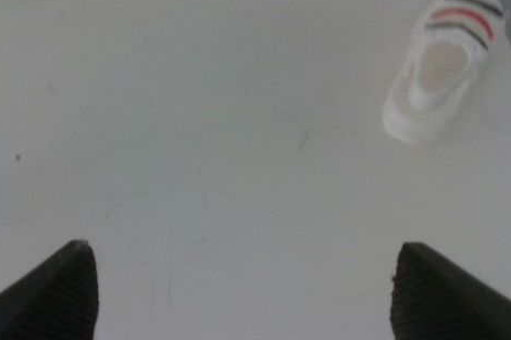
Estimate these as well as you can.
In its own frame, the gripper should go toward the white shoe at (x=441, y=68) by 128 mm right and 13 mm up.
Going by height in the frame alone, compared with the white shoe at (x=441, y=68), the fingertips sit lower.
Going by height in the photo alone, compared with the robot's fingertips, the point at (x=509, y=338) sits lower.
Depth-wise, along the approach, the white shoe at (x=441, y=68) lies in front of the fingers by 196 mm.
